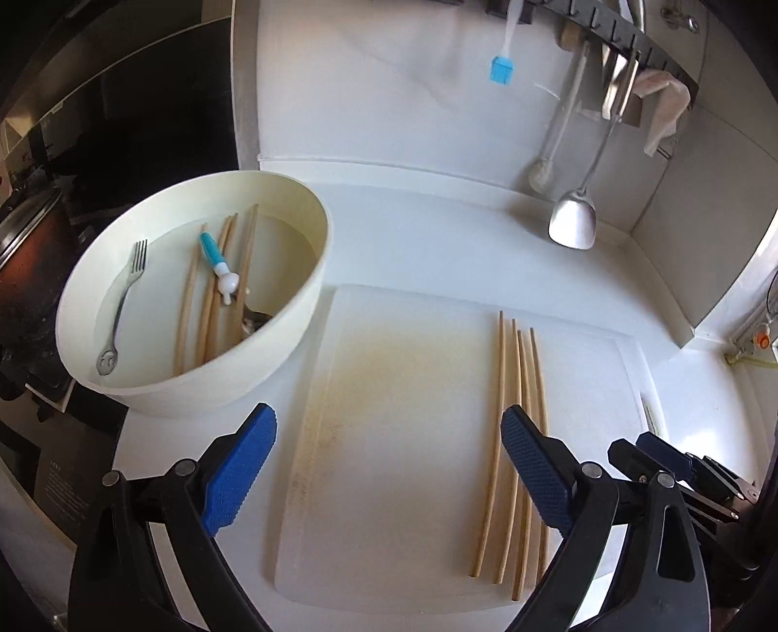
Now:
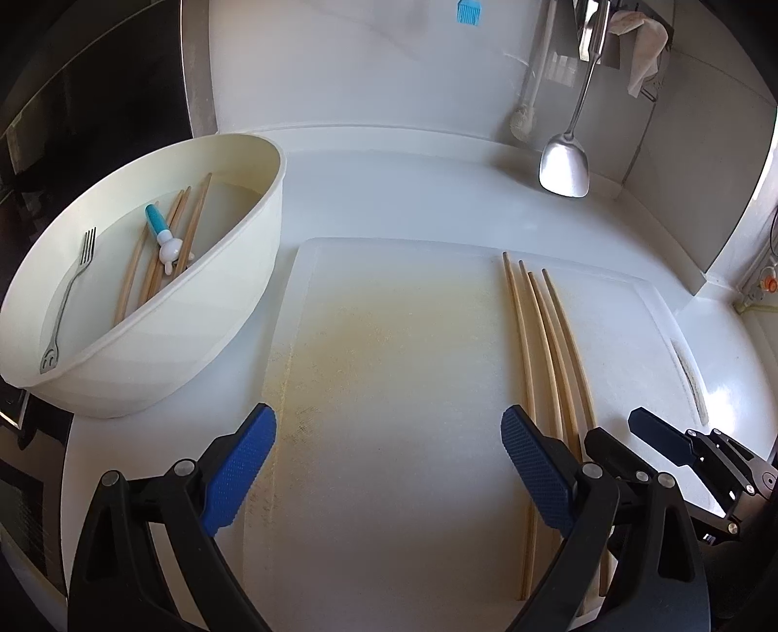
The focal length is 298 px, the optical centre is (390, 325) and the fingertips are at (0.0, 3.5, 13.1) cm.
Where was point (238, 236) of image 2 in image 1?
[301, 299]
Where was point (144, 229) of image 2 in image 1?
[196, 252]
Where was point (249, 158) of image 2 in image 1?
[295, 201]
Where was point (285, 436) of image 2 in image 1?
[321, 444]
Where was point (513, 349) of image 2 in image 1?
[492, 395]
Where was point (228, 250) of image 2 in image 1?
[294, 312]
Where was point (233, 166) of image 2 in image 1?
[278, 202]
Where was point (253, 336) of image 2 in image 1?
[297, 364]
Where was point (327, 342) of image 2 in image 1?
[355, 375]
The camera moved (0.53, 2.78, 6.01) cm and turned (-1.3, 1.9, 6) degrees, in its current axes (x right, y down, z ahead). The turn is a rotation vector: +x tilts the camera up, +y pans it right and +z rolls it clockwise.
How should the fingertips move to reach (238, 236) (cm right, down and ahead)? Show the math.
Match in image 1: (301, 299)
Lens distortion: too large to triangulate
Depth ≈ 11.9 cm
Right of the camera ≈ -6.9 cm
Down from the camera ≈ -4.1 cm
From the fingertips = (right, down, depth) − fingertips = (-6.9, -4.1, 11.9) − (0.0, 3.5, 13.1) = (-6.9, -7.6, -1.2) cm
Would closing now pinch that exact spot? no
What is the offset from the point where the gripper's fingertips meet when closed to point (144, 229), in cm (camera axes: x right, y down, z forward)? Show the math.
Match in image 1: (196, 252)
Lens distortion: too large to triangulate
Depth ≈ 19.8 cm
Right of the camera ≈ -23.1 cm
Down from the camera ≈ -9.0 cm
From the fingertips = (right, down, depth) − fingertips = (-23.1, -9.0, 19.8) − (0.0, 3.5, 13.1) = (-23.1, -12.5, 6.7) cm
Would closing now pinch that exact spot? no
